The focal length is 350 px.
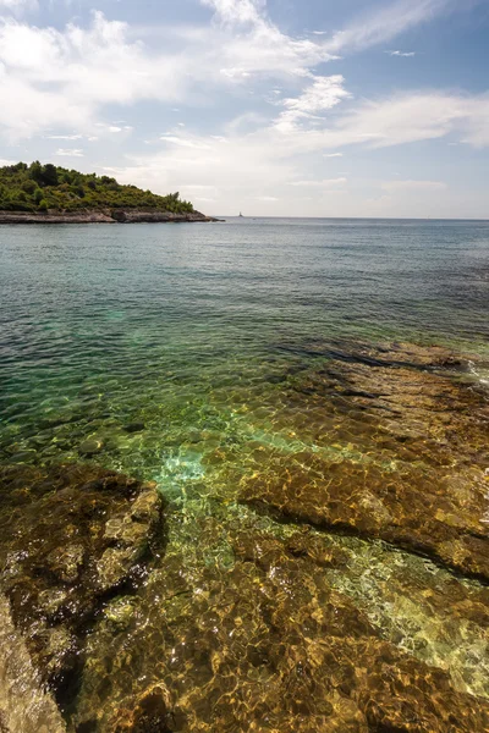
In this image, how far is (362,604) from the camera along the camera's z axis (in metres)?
7.67

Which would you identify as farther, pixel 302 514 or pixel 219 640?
pixel 302 514

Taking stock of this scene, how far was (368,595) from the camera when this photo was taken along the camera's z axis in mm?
7840

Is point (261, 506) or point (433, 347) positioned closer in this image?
point (261, 506)

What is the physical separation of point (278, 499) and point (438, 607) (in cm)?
451

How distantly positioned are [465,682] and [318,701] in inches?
108

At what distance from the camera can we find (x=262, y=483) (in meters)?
11.1

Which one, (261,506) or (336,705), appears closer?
(336,705)

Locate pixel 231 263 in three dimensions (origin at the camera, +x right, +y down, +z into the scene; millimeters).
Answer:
(-2247, -18083, 60688)

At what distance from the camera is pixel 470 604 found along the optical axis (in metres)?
7.65

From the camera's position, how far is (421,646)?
6914 millimetres

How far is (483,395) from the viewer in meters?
16.4

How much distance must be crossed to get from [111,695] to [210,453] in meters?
7.00

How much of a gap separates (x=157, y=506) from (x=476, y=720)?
7.88 meters

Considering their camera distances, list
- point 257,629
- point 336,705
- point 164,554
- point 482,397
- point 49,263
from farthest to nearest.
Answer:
point 49,263 > point 482,397 > point 164,554 > point 257,629 > point 336,705

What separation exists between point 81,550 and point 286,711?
5.71 metres

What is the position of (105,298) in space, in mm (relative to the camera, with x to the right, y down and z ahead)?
(-13470, -6587, 33656)

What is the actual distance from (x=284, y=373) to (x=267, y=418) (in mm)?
4600

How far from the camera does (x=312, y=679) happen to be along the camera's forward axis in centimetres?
642

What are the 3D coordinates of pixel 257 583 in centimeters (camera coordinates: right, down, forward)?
(30, 509, 812)

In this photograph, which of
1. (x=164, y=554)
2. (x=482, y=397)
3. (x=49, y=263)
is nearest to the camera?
(x=164, y=554)

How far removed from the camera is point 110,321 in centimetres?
2680

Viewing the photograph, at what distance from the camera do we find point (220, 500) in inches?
415
